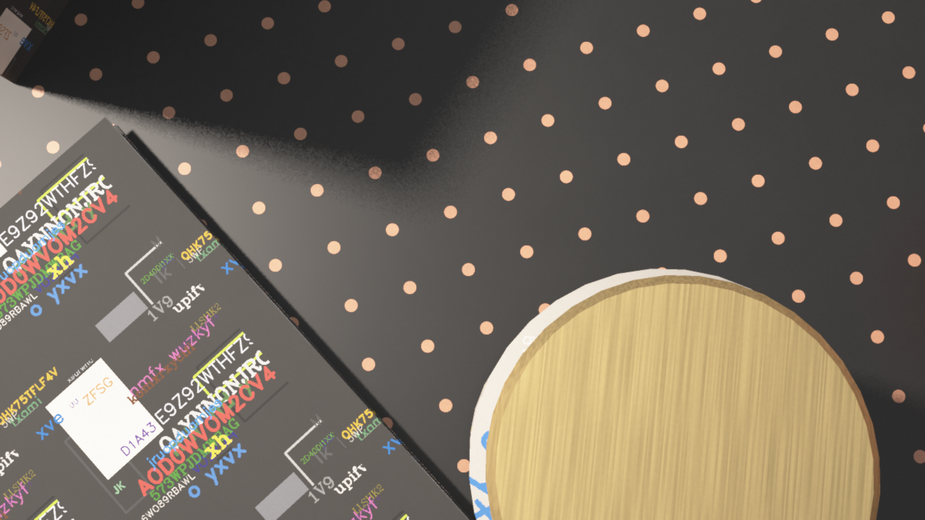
distance the surface at (544,377) to the surface at (832,369): 6.0 cm
depth to the surface at (127,149): 35.2 cm
further back: the surface at (374,22) or the surface at (544,377): the surface at (374,22)
lens-to-surface at (855,264) distance: 35.7 cm
